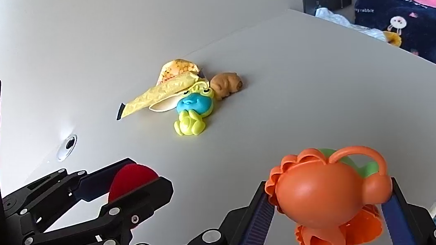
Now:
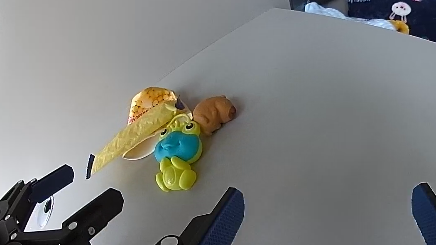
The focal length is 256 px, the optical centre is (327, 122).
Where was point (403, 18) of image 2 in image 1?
[398, 31]
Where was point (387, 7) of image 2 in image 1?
[386, 20]
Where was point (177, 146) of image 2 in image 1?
[195, 103]
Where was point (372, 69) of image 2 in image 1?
[352, 67]
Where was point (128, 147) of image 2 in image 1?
[156, 100]
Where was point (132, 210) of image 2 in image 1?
[150, 146]
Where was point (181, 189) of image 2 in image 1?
[192, 134]
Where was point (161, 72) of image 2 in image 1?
[187, 49]
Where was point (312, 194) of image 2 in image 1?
[284, 146]
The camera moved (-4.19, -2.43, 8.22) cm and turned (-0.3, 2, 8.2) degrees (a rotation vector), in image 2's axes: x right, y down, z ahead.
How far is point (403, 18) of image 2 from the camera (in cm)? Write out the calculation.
Match in image 1: (398, 31)
Lens distortion: too large to triangulate
Depth ~ 48.3 cm
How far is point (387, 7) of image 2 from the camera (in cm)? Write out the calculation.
Match in image 1: (386, 20)
Lens distortion: too large to triangulate
Depth ~ 50.6 cm
